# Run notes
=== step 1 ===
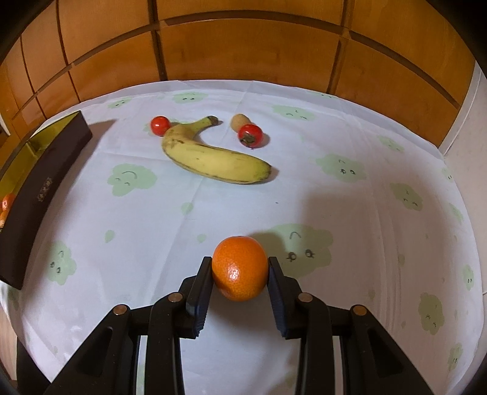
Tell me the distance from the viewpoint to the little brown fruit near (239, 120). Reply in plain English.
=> About 202 millimeters.
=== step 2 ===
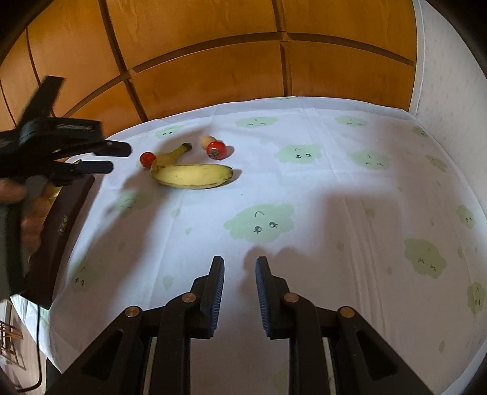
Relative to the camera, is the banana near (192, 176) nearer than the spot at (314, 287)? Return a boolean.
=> False
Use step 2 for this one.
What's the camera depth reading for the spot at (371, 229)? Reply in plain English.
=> Maybe 152 millimeters.
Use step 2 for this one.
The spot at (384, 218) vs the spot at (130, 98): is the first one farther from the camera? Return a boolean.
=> False
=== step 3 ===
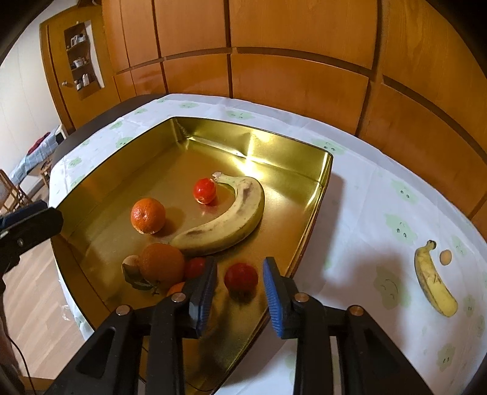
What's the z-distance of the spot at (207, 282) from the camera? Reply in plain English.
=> Its depth is about 92 millimeters.
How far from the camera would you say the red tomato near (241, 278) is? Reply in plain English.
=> Depth: 136 millimeters.
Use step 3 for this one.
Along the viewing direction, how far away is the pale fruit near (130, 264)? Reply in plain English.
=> Estimated at 146 millimeters.
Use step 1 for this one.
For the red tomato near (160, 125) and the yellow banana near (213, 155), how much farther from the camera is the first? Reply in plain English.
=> About 48 millimeters further away.
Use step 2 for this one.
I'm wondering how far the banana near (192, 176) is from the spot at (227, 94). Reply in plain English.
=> Approximately 300 millimeters.
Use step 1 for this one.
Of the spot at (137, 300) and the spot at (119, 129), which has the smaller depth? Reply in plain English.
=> It's the spot at (137, 300).
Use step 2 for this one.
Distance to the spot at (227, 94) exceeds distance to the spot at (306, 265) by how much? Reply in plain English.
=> About 237 millimeters.
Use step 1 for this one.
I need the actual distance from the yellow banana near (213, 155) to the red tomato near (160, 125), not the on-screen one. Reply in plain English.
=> Estimated: 108 millimeters.
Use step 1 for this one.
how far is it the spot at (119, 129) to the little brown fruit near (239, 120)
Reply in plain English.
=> 192 millimeters or so.
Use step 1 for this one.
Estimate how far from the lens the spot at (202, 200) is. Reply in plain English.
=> Somewhere near 162 millimeters.
